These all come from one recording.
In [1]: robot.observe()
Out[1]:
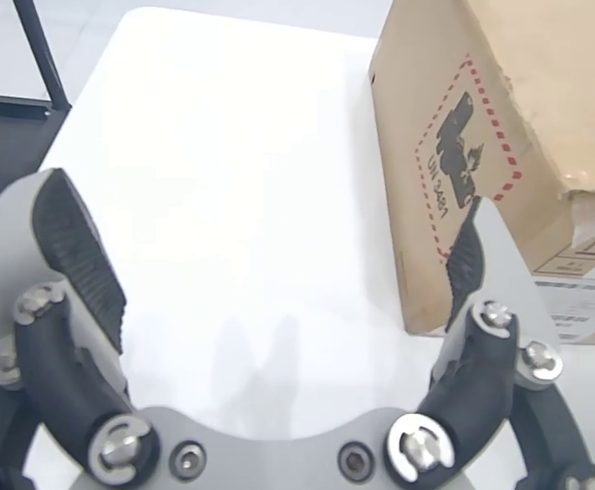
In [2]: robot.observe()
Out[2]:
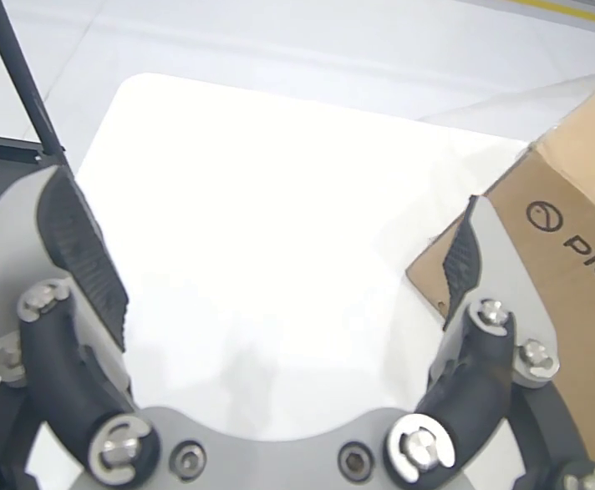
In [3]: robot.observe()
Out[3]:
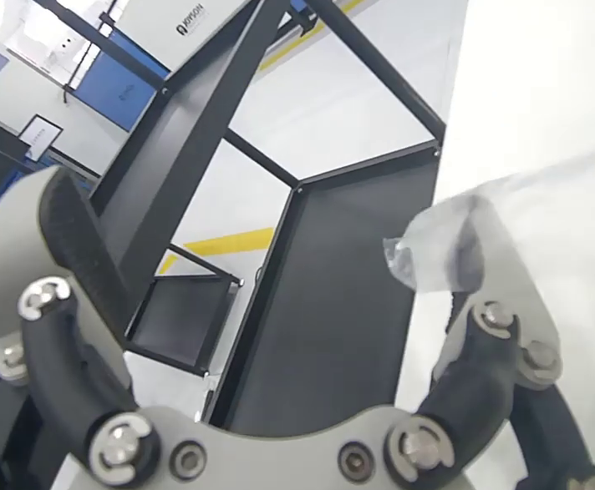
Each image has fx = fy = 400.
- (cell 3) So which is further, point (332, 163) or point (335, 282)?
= point (332, 163)
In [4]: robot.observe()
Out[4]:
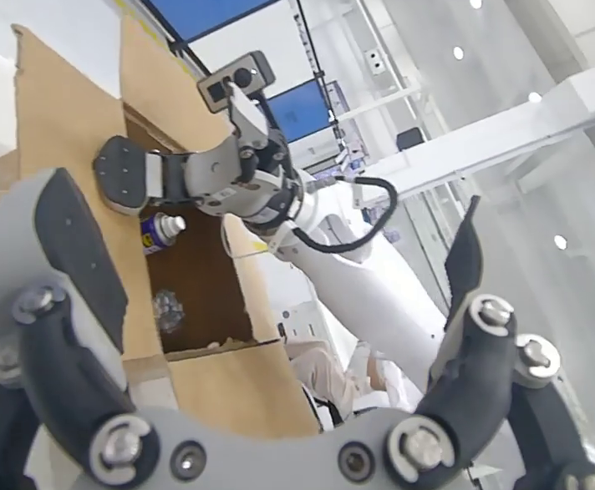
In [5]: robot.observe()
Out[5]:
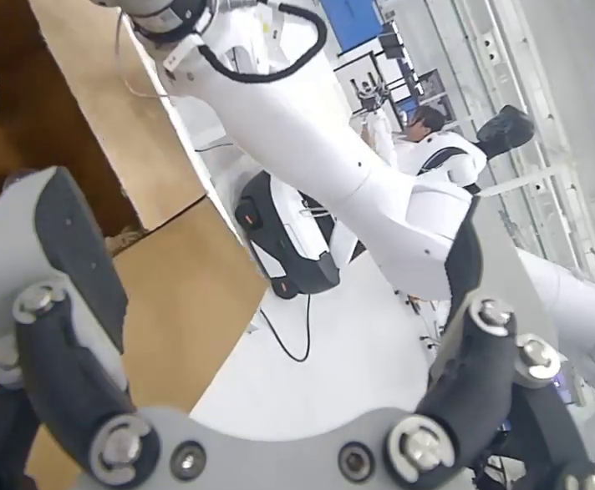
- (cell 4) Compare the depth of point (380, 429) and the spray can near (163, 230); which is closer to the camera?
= point (380, 429)
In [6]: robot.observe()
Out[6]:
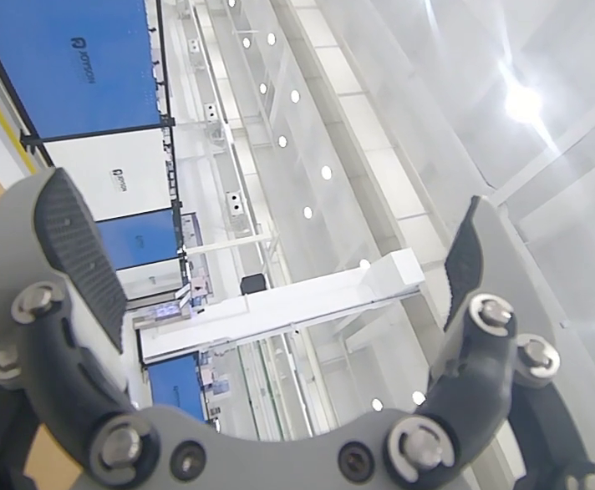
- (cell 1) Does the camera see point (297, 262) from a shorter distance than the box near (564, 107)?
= no
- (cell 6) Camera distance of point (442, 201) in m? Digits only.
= 5.736
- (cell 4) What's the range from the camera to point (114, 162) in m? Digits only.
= 0.282
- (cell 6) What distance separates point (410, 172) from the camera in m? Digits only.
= 6.058
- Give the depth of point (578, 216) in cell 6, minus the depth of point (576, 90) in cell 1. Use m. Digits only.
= 4.089
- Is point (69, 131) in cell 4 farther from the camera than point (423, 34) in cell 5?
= no
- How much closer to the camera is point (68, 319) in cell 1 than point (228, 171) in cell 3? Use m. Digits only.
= 2.062
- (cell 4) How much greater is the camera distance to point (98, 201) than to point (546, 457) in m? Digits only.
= 0.197
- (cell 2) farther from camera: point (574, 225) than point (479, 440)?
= yes
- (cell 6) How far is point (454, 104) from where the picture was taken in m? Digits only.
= 5.155
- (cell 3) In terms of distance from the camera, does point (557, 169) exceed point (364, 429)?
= yes
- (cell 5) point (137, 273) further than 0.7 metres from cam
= no
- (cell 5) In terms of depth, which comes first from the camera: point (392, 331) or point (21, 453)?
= point (21, 453)
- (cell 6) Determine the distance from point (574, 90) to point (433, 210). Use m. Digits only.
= 2.409
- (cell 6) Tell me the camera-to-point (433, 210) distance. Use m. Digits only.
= 5.904
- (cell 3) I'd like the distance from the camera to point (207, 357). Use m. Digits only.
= 1.319
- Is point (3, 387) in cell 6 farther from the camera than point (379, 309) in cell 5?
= no
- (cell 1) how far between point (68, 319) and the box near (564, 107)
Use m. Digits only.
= 0.201
